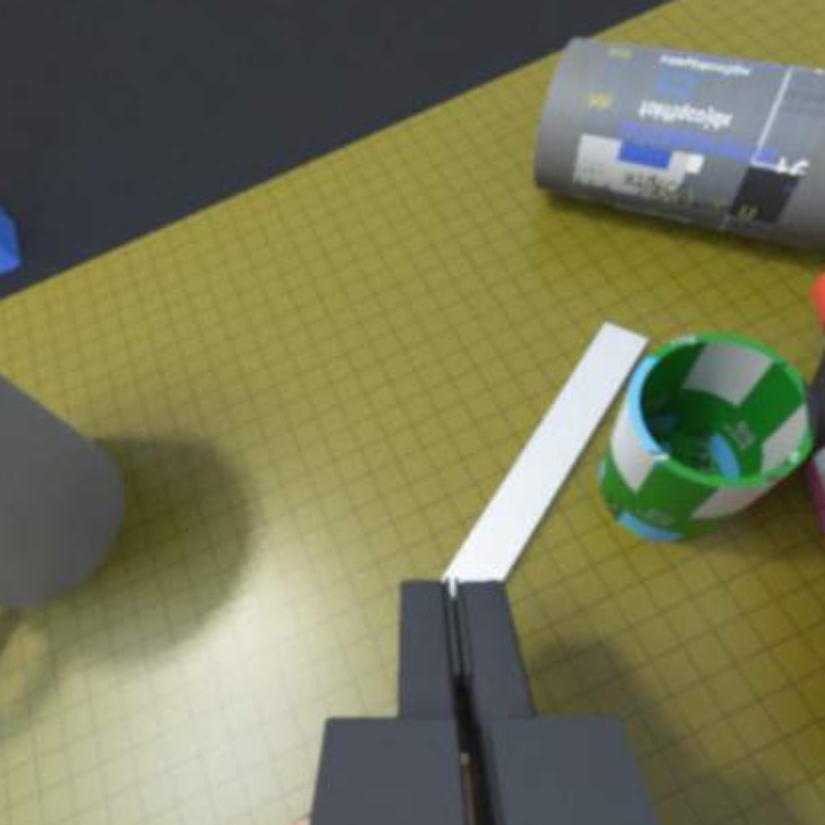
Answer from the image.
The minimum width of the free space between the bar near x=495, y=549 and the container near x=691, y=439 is 0.8 centimetres.
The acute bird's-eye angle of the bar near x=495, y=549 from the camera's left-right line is 56 degrees.
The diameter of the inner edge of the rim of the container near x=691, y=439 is 3.8 centimetres.
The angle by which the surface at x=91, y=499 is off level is 86 degrees.
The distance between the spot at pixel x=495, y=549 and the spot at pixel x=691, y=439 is 7.6 centimetres.
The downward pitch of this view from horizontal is 61 degrees.
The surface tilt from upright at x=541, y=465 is 90 degrees.
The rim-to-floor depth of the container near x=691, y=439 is 5.1 centimetres.
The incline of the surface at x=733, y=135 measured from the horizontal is 43 degrees.
